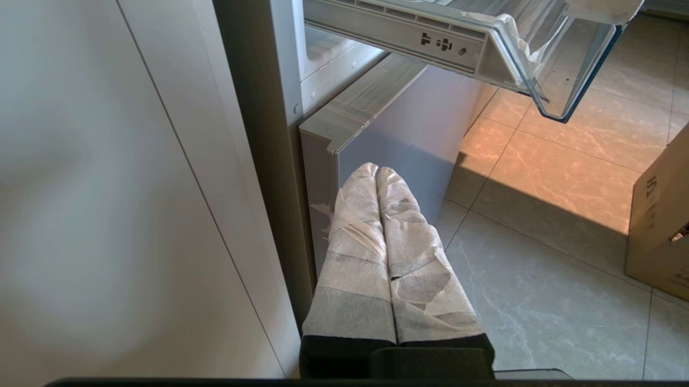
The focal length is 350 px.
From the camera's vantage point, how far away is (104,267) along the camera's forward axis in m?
0.234

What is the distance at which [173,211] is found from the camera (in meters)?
0.274

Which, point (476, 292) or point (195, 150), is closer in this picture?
point (195, 150)

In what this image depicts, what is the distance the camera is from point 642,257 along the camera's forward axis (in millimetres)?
1059

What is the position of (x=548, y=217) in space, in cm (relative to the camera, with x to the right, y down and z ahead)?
(74.9, 7.3, 127.6)

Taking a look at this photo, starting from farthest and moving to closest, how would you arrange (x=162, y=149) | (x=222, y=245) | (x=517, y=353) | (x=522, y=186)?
(x=522, y=186)
(x=517, y=353)
(x=222, y=245)
(x=162, y=149)

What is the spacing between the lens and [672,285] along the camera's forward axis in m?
1.058

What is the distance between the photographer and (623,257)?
45.91 inches

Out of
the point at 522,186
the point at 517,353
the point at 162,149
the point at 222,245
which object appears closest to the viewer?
the point at 162,149

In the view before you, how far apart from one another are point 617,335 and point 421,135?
94.5cm

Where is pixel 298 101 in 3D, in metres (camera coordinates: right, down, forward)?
(-0.044, -0.093, 0.338)

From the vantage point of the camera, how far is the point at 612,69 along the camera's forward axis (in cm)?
194.1

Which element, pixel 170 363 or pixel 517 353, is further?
pixel 517 353

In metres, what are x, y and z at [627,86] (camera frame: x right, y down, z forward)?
(1.501, -0.589, 1.832)

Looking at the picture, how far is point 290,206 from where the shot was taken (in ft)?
1.337

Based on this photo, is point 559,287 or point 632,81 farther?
point 632,81

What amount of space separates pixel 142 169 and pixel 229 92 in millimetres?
91

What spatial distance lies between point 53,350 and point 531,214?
1.382m

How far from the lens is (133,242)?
0.249 metres

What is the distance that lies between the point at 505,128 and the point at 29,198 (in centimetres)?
171.1

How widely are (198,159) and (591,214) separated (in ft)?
4.754

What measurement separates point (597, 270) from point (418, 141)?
97.3cm

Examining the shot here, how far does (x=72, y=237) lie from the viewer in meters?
0.206
